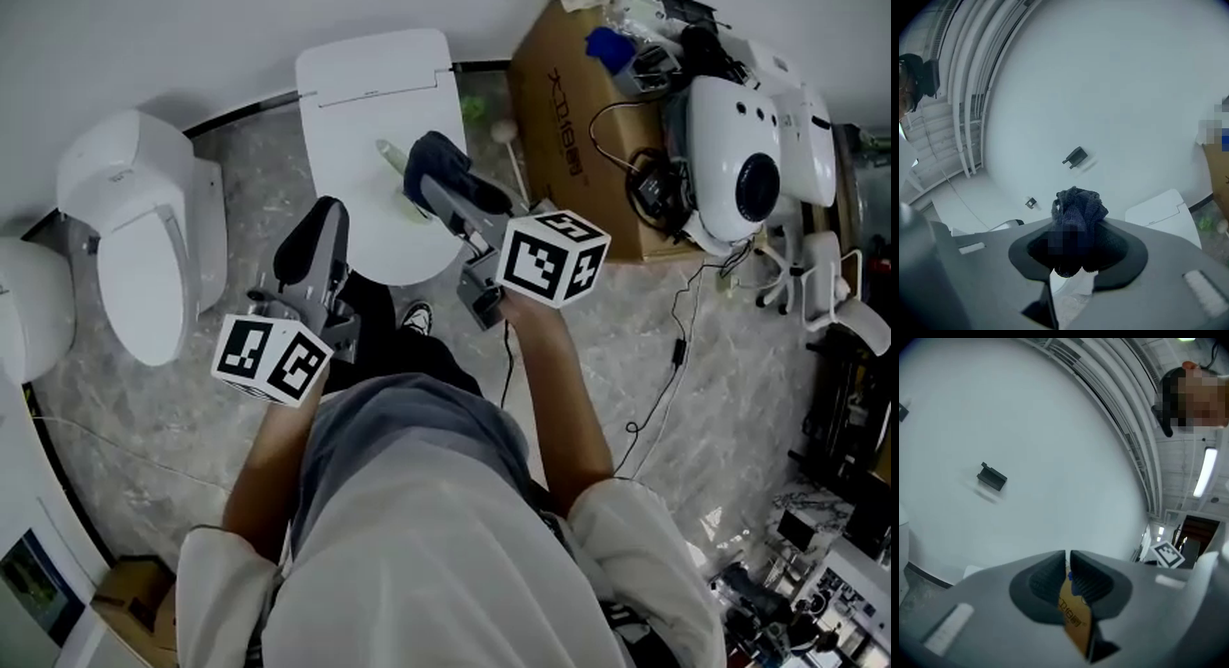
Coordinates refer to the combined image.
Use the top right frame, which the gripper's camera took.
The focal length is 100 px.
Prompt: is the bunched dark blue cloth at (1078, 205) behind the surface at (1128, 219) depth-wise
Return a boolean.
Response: false

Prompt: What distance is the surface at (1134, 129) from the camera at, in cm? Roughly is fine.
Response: It's 50 centimetres away.

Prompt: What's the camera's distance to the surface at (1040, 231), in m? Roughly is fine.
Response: It's roughly 0.07 metres from the lens.

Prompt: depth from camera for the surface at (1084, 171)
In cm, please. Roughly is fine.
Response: 82 centimetres.

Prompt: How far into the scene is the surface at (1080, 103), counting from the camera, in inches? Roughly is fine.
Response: Approximately 25 inches.

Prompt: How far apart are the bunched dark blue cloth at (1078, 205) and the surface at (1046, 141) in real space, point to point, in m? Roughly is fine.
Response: Somewhere around 0.88 metres.

